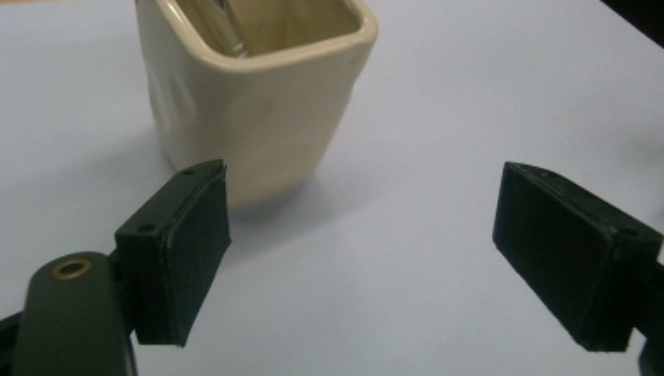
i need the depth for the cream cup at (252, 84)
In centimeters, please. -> 12.7 centimeters from the camera.
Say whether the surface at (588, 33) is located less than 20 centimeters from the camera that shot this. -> no
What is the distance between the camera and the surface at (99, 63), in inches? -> Its depth is about 9.5 inches.
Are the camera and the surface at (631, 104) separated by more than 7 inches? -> yes
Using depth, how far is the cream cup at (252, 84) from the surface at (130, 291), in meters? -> That's roughly 0.082 meters.
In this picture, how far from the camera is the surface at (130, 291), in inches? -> Depth: 2.6 inches.
